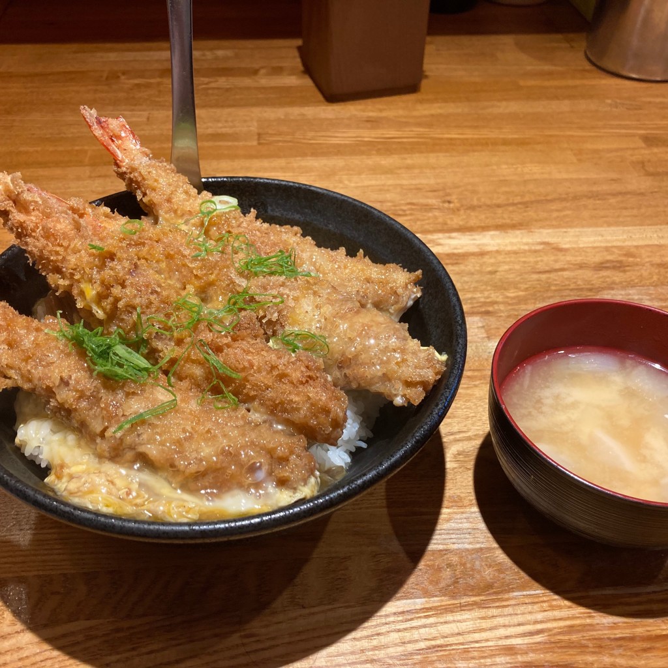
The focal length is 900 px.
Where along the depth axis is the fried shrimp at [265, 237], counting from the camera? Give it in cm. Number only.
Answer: 32.5
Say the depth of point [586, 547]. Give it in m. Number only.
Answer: 0.293
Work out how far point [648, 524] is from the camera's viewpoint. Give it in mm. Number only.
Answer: 259
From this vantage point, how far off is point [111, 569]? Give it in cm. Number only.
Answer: 28.3
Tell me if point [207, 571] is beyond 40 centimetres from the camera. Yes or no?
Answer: no
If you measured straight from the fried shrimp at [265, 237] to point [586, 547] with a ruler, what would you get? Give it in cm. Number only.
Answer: 15.3
